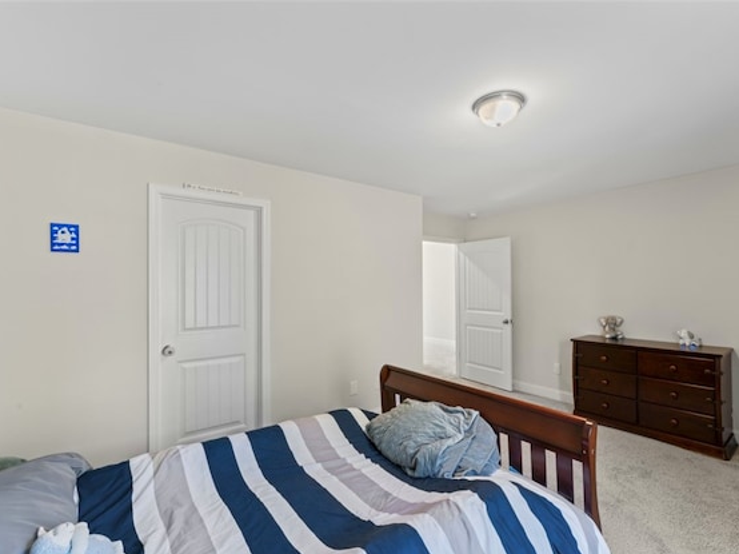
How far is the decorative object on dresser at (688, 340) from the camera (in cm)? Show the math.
Endpoints: (677, 339), (701, 339)
Real size ≈ 20.3 cm
Size in pixels = 701 - 677 = 24 px
Focal length ≈ 360 px
Depth = focal length * real size / size in pixels = 360 * 20.3 / 24 = 304.5 cm
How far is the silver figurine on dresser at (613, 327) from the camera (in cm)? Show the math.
Endpoints: (598, 321), (624, 321)
Real size ≈ 26.0 cm
Size in pixels = 624 - 598 = 26 px
Depth = focal length * real size / size in pixels = 360 * 26.0 / 26 = 360.0 cm
